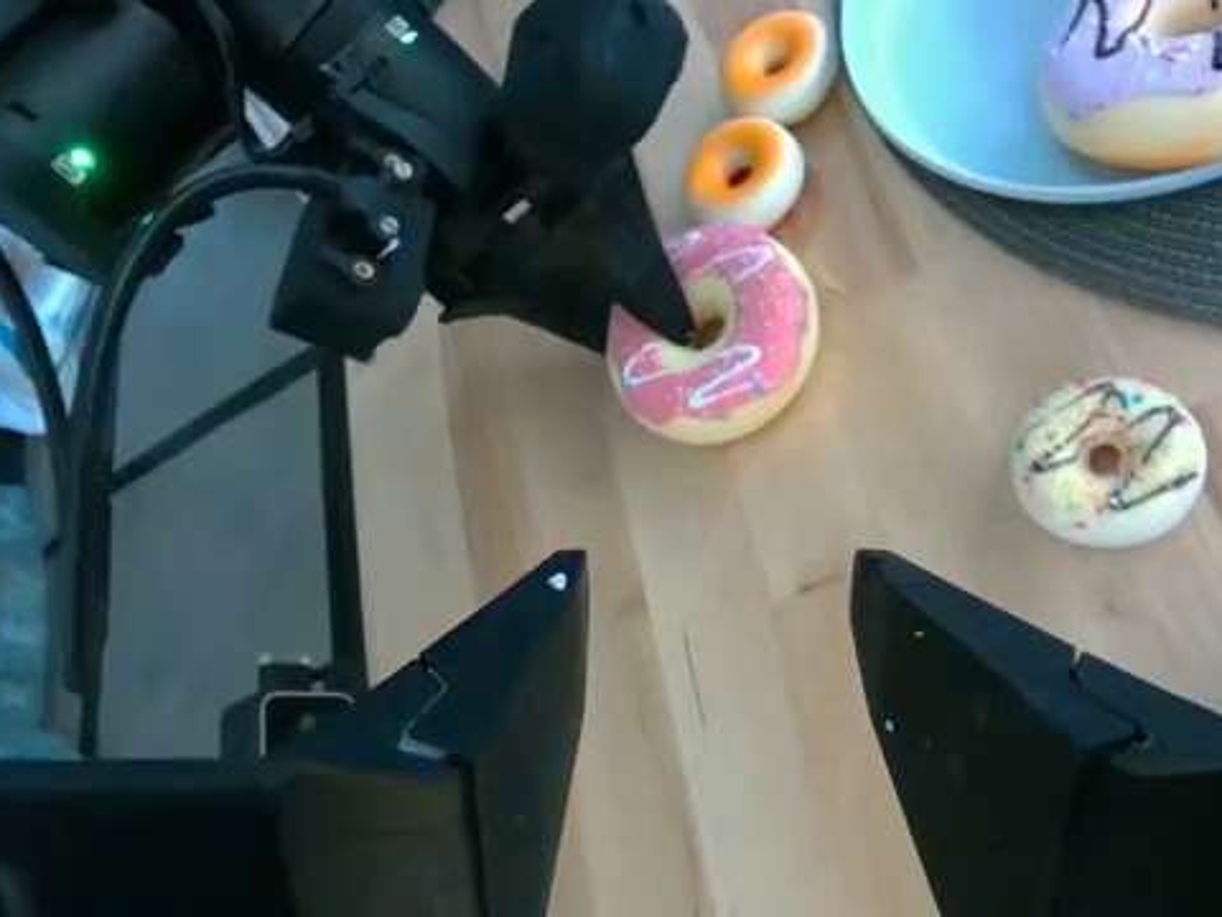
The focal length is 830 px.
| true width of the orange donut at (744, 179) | 0.045 meters |
